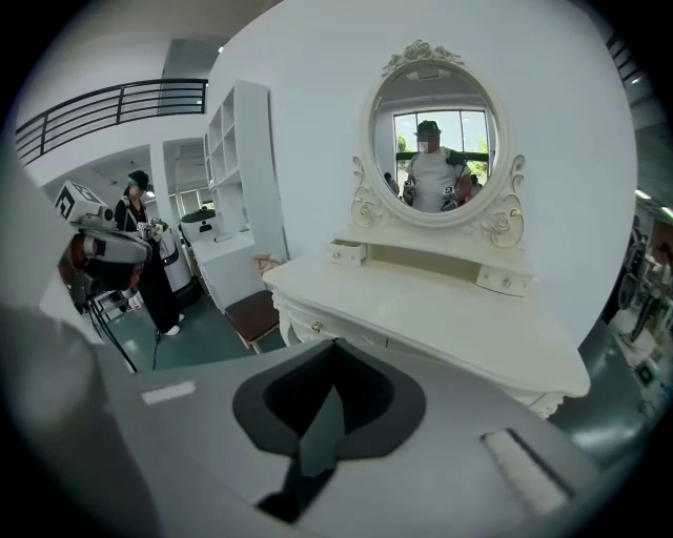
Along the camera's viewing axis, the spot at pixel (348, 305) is 41.8 cm out.
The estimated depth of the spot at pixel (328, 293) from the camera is 47.3 cm.
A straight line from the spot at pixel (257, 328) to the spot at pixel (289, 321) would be 32.2 cm long.
